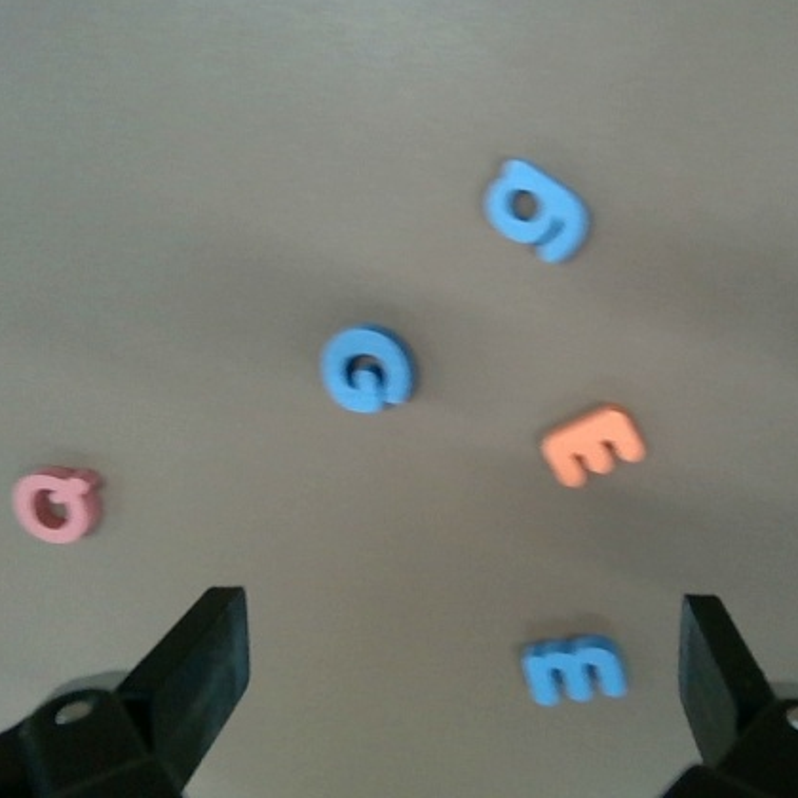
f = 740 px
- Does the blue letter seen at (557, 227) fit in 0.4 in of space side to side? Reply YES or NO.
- NO
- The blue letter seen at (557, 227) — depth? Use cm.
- 24.5 cm
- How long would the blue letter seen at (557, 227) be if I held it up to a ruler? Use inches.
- 1.4 in
